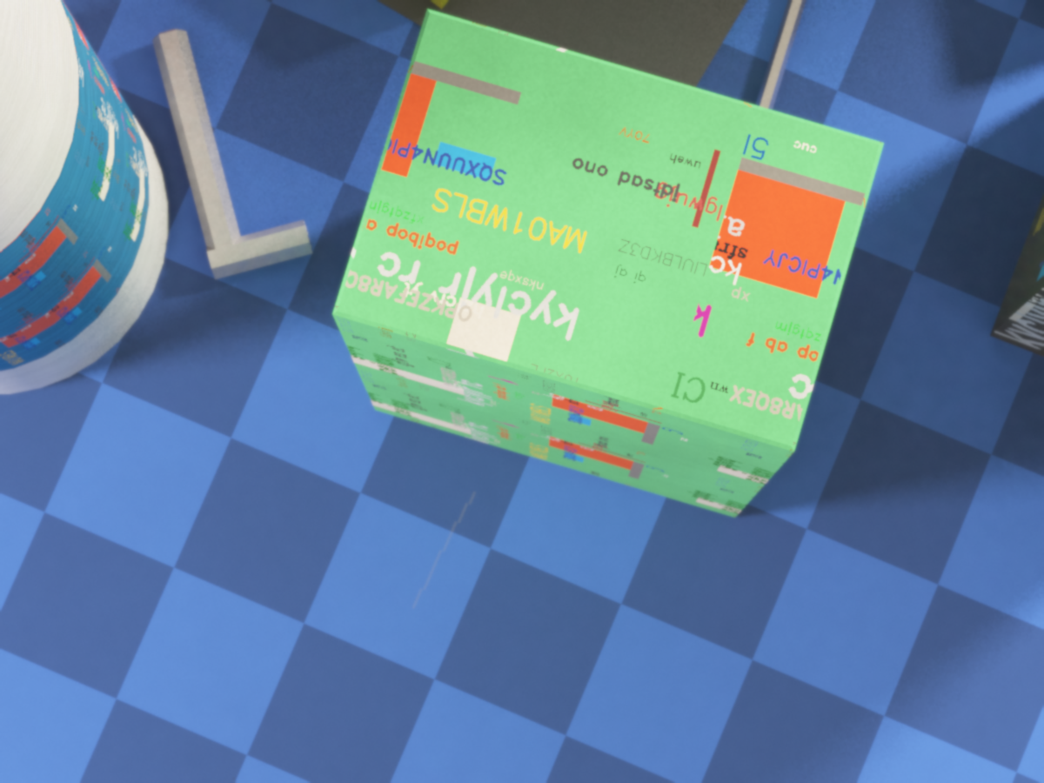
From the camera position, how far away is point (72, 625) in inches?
29.76

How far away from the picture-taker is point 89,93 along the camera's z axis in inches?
24.76

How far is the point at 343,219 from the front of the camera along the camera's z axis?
0.768 m

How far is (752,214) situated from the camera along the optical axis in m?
0.595

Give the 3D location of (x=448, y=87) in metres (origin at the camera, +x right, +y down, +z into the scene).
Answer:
(-0.014, -0.060, 0.598)

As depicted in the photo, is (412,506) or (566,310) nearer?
(566,310)

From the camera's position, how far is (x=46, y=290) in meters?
0.664

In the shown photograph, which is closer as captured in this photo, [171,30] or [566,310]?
[566,310]

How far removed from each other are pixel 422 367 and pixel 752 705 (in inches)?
6.38

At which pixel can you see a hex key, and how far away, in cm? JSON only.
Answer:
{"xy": [210, 174], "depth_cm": 76.1}

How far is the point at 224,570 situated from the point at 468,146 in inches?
7.72

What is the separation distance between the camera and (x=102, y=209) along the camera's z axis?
2.185 feet

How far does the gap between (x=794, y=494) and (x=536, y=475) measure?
0.065 metres

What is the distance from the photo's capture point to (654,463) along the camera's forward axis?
0.688m

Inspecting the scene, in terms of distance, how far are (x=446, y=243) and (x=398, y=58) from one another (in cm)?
18.7

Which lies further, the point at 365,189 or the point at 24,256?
the point at 365,189

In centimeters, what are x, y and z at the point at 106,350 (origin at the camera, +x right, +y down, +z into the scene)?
(-10.4, -1.0, 76.2)

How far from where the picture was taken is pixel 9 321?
0.668 meters
